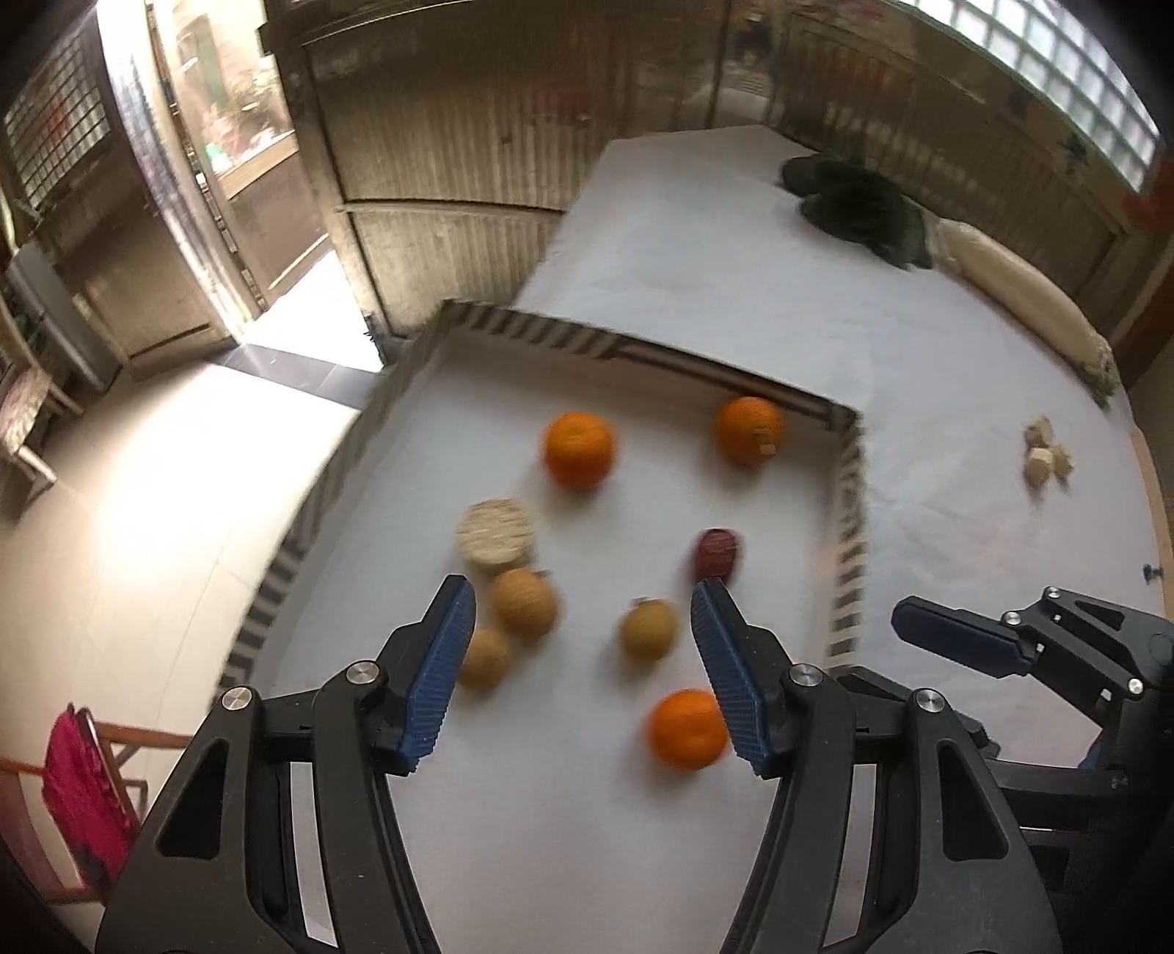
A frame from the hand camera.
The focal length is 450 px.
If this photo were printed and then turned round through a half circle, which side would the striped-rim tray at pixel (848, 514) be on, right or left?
Left.

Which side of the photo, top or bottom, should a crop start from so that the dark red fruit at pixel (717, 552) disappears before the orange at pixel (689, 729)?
Top.

